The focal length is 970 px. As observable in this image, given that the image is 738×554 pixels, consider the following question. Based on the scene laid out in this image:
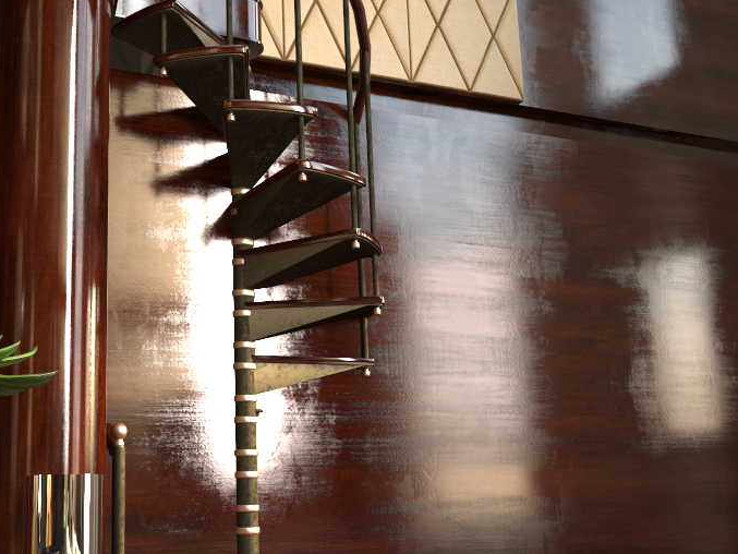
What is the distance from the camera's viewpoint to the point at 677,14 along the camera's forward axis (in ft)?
17.1

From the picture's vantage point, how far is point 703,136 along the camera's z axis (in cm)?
512

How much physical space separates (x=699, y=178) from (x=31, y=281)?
113 inches

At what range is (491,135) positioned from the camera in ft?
12.1

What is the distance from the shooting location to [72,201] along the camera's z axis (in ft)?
8.10

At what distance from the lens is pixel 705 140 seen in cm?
516

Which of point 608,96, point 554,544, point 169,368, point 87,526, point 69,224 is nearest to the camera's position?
point 87,526

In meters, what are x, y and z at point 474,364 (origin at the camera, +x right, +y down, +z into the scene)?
(0.37, 0.31, 3.42)

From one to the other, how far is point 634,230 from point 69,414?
2.44 metres

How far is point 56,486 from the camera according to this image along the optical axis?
1.12 metres

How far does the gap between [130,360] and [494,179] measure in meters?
1.55

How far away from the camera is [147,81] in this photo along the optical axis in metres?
3.06

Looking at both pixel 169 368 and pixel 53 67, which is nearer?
pixel 53 67

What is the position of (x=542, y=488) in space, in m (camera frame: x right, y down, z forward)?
(0.61, 0.75, 3.44)

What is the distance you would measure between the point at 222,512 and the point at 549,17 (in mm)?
3022

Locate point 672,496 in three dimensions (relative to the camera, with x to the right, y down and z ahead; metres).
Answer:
(1.14, 0.83, 3.71)

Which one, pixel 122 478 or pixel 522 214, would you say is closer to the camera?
pixel 122 478

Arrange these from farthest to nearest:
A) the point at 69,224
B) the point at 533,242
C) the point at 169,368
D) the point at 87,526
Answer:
the point at 533,242 → the point at 169,368 → the point at 69,224 → the point at 87,526

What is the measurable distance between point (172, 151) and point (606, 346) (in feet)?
5.86

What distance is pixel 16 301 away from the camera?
2379 millimetres

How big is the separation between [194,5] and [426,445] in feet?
5.37

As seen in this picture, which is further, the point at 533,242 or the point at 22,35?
the point at 533,242

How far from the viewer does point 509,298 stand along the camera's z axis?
3.55 m
